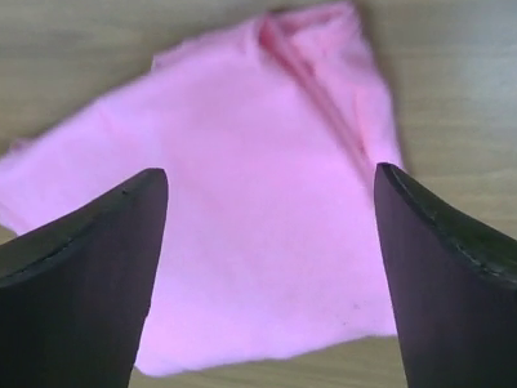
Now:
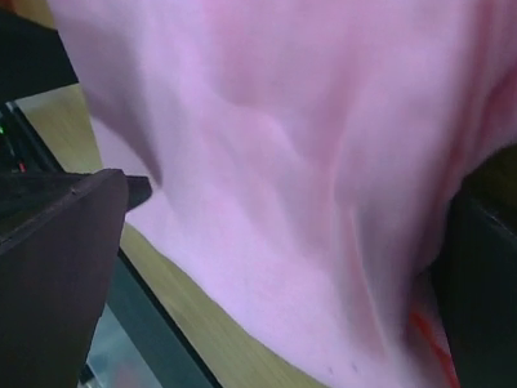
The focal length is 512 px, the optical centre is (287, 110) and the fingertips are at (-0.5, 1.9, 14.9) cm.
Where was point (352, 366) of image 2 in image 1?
[355, 307]
